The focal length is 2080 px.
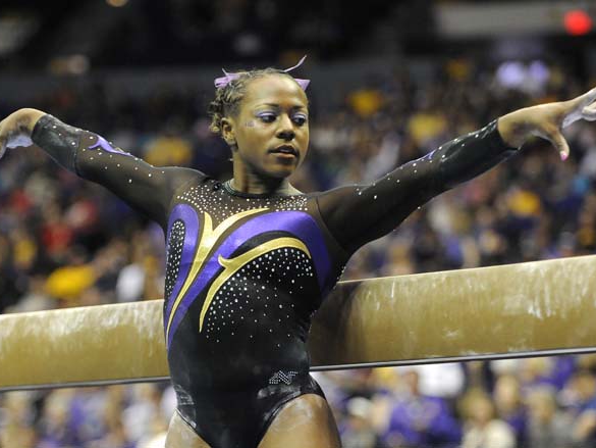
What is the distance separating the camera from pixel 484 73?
2519 centimetres

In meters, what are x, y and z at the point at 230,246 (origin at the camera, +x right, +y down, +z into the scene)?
(-0.17, 0.06, 5.21)

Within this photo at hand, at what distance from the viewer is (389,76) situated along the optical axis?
26815 millimetres

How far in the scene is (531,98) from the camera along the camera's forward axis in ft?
75.2

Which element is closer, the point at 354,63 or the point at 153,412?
the point at 153,412

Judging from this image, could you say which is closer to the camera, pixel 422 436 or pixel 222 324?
pixel 222 324

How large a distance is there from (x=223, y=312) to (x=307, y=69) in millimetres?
22929

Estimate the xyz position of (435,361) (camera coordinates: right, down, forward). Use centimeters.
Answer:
(37, 37, 552)

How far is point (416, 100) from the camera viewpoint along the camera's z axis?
2460 cm

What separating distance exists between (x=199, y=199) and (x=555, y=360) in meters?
7.59

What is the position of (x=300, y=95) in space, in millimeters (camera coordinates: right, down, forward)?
(5, -337, 5457)

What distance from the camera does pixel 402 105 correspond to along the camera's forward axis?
24.1m

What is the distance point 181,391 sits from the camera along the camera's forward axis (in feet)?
17.4

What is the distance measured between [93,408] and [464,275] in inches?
379

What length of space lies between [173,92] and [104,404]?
13438 millimetres

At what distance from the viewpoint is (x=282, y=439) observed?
504 cm

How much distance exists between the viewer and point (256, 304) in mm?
5121

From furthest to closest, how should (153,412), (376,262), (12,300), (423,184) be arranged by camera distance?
(12,300), (376,262), (153,412), (423,184)

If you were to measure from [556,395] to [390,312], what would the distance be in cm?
661

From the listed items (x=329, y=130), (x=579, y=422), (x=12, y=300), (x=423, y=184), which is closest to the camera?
(x=423, y=184)

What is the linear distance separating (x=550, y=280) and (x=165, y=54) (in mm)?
25280

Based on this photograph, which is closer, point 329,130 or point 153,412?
point 153,412

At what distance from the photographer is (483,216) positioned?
17.2 meters
